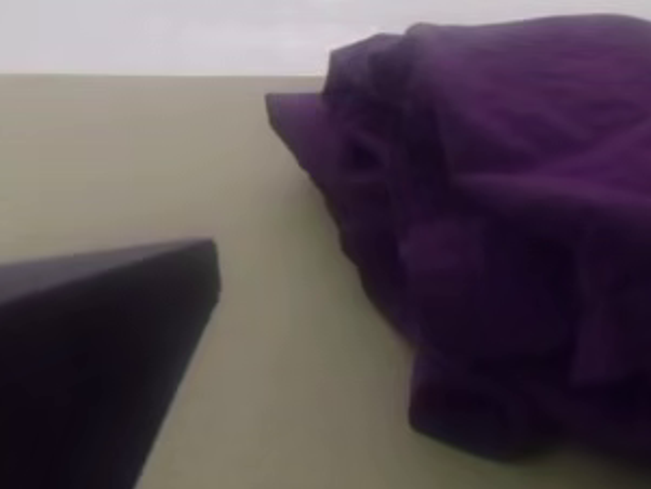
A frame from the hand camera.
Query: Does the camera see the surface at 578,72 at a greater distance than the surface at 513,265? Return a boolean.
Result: true
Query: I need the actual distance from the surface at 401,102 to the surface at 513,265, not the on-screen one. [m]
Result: About 0.115 metres, straight-line.
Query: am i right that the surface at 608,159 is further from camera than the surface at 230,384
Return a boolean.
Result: false
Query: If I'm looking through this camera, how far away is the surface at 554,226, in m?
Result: About 0.210 metres from the camera.
